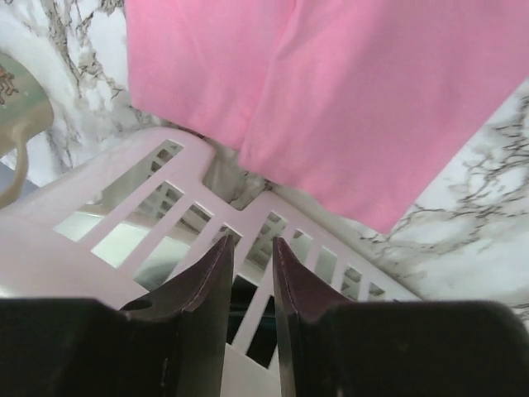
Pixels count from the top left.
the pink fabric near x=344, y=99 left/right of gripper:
right
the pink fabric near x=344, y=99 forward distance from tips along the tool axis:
8.6cm
